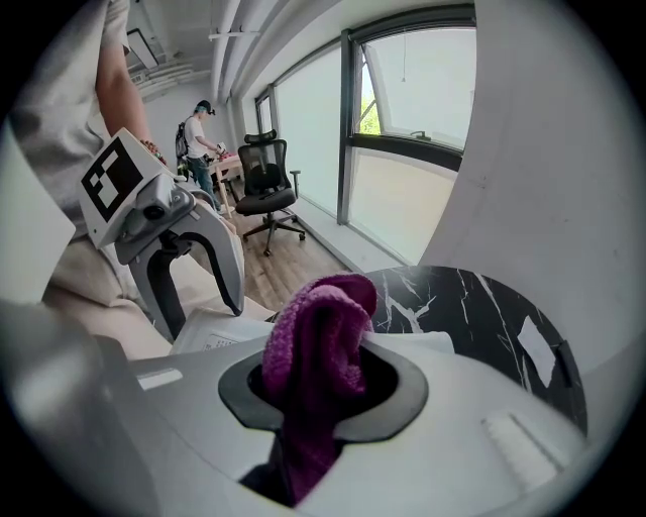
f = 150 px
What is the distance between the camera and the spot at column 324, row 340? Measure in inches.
Around 2.6 inches.

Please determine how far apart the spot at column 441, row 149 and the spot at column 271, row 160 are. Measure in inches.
Around 63.2 inches.

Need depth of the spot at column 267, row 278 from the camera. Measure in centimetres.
Around 120.2 centimetres.

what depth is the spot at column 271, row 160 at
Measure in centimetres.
Around 149.3 centimetres.

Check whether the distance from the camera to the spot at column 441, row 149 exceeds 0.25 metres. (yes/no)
Yes.

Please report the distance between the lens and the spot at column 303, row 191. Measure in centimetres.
Around 214.8 centimetres.

